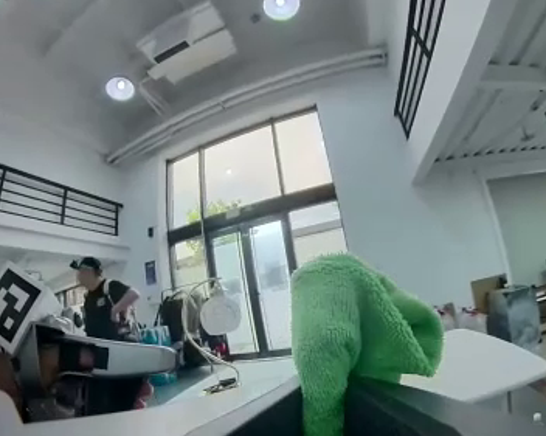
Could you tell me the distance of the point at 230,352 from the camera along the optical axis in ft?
12.544

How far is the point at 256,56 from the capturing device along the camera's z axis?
4435 mm

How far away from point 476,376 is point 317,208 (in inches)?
143.19

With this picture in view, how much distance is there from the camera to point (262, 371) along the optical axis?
0.915 metres

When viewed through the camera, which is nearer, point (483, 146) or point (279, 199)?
point (483, 146)

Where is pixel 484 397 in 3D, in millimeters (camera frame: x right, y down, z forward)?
(432, 367, 272)

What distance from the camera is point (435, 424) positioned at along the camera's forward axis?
46 millimetres

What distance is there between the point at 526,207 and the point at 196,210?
5.950m

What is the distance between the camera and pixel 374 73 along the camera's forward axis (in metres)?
3.952

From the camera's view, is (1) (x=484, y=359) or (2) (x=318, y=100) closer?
(1) (x=484, y=359)

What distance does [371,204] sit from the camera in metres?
3.354

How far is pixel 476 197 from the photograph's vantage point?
9.077 ft

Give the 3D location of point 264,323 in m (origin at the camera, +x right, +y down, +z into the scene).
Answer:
(-0.191, 1.762, 3.744)

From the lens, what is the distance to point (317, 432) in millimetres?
67

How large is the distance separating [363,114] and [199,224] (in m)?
3.609

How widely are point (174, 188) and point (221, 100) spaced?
2.106m

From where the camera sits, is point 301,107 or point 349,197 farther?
point 301,107

